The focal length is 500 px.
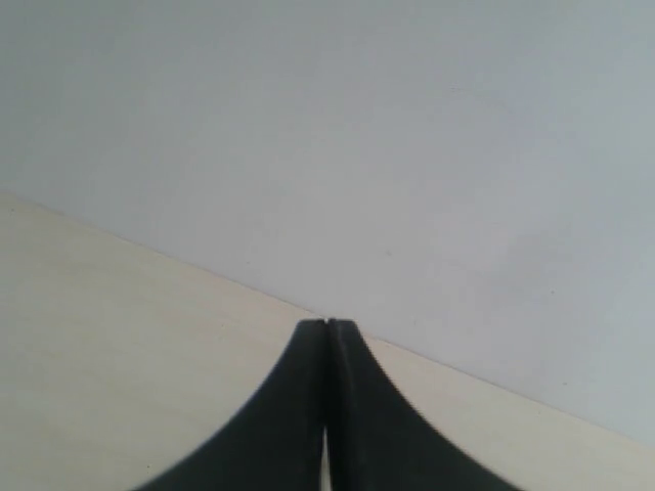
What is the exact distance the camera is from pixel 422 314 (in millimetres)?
713

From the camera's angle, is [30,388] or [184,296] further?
[184,296]

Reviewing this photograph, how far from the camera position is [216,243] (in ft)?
2.232

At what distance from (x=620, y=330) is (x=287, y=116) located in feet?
1.812

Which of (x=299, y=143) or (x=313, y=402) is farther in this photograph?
(x=299, y=143)

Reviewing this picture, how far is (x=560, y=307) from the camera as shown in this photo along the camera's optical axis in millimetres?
707

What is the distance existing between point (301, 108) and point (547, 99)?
0.981 feet

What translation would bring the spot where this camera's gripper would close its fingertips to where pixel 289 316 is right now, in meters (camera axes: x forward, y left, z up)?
(0.555, 0.050, -0.094)

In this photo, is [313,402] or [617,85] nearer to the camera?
[313,402]

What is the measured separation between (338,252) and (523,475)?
0.335 meters

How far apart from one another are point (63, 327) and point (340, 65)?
1.341 ft

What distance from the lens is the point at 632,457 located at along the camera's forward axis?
2.347ft

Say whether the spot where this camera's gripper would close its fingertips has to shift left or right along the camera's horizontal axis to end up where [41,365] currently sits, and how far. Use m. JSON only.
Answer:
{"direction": "left", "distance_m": 0.236}

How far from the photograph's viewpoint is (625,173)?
64.5cm

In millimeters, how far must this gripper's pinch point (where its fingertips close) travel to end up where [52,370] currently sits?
385

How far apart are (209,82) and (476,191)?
363 mm

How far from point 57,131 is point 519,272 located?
2.059 ft

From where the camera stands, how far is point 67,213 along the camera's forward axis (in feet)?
2.194

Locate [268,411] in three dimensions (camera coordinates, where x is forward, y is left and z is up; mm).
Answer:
(77, 9, -29)

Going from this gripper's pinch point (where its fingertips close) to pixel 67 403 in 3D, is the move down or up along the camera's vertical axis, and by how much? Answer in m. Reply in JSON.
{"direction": "down", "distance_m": 0.108}

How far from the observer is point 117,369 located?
0.451 m

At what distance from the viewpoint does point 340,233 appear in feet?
2.213

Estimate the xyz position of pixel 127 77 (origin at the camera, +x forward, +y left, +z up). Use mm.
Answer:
(612, 238, 175)

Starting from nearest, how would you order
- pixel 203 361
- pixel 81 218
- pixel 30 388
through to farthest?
pixel 30 388 < pixel 203 361 < pixel 81 218

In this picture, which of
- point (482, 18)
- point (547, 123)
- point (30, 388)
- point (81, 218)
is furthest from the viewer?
point (81, 218)

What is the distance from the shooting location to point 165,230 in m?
0.675

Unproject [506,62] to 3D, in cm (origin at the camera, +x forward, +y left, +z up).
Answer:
(60.4, -21.5, 19.0)
